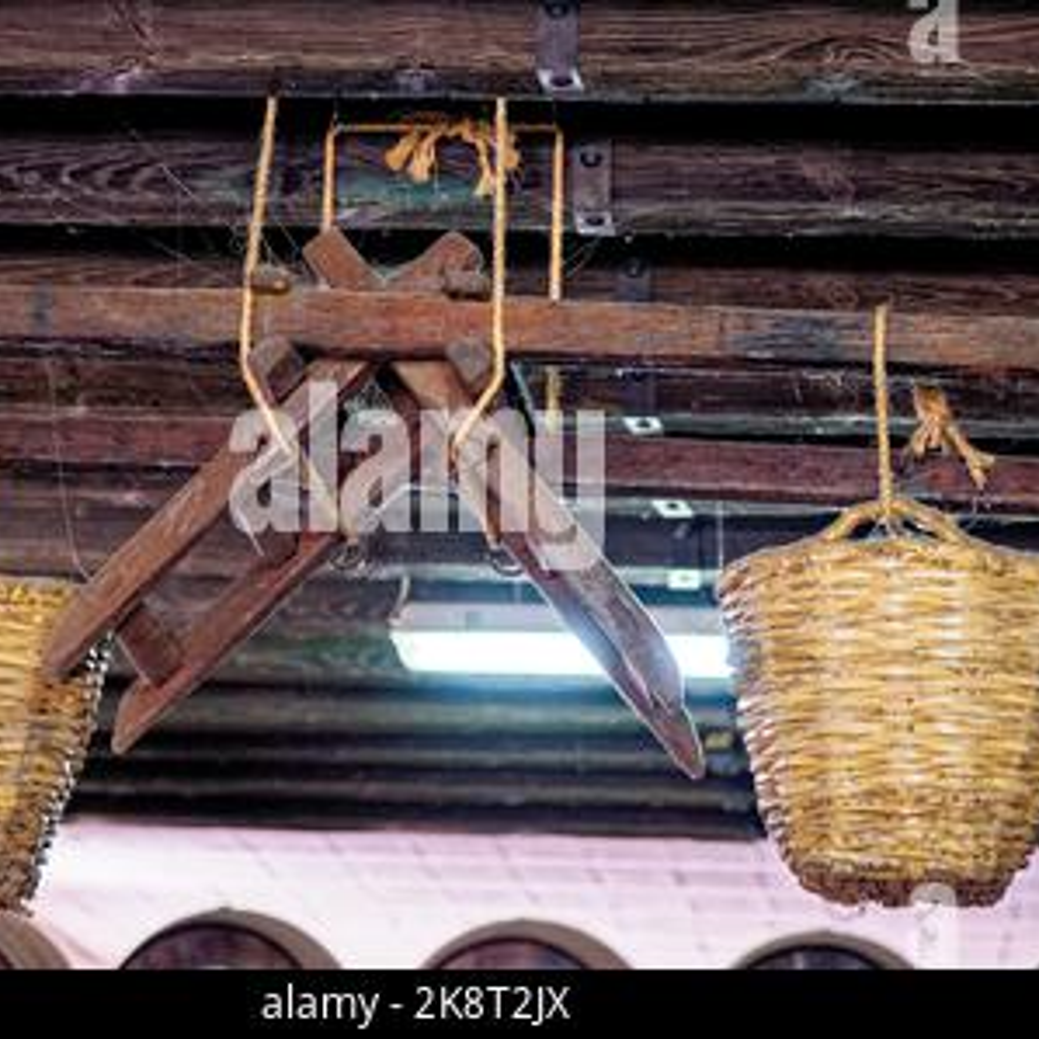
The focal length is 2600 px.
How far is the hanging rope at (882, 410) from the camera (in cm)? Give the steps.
Endpoints: (878, 304), (886, 515)
Real size ≈ 26.6 cm
Apparent size = √((886 - 878)² + (515 - 304)²) = 211 px
Distance = focal length × real size / apparent size = 2600 × 26.6 / 211 = 327.8 cm
